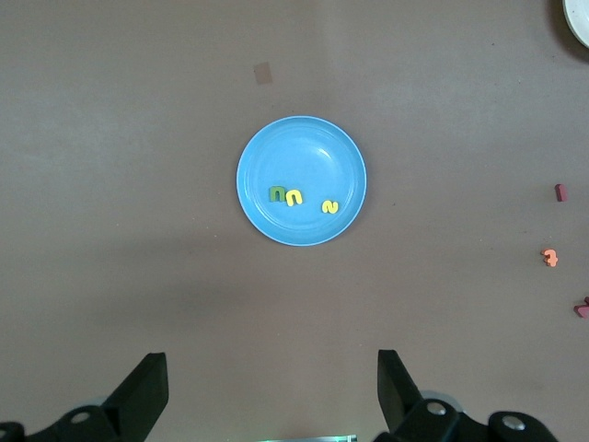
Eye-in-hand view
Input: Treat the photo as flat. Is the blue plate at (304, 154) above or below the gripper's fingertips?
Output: above
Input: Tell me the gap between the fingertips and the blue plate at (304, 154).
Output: about 16.8 inches
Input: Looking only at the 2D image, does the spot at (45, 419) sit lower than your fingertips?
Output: yes
